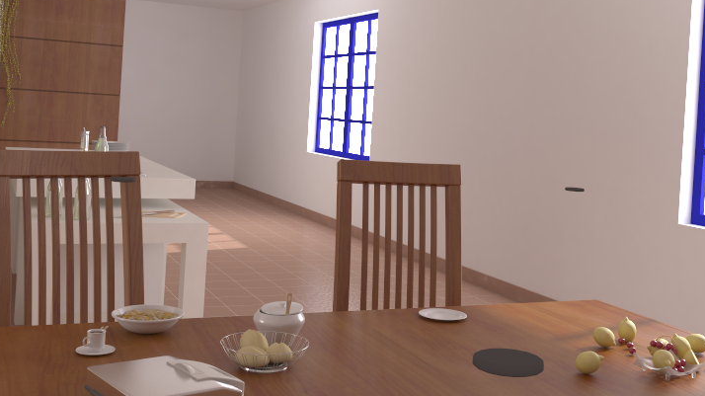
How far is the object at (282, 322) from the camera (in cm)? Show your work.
Edge pixels: (253, 319), (305, 319)
Physical size ~ 9.7 cm
Size in pixels = 305 - 253 = 52 px
Focal length ~ 880 px
Distance = focal length * physical size / size in pixels = 880 * 9.7 / 52 = 164.2 cm
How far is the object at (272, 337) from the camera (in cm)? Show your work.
Edge pixels: (221, 344), (309, 344)
Physical size ~ 15.2 cm
Size in pixels = 309 - 221 = 88 px
Distance = focal length * physical size / size in pixels = 880 * 15.2 / 88 = 152.0 cm
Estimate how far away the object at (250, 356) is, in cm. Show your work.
Edge pixels: (235, 356), (269, 356)
Physical size ~ 5.6 cm
Size in pixels = 269 - 235 = 34 px
Distance = focal length * physical size / size in pixels = 880 * 5.6 / 34 = 144.9 cm
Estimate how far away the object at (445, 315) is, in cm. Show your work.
Edge pixels: (417, 313), (467, 315)
Physical size ~ 11.0 cm
Size in pixels = sqrt((467 - 417)**2 + (315 - 313)**2) = 50 px
Distance = focal length * physical size / size in pixels = 880 * 11.0 / 50 = 193.6 cm
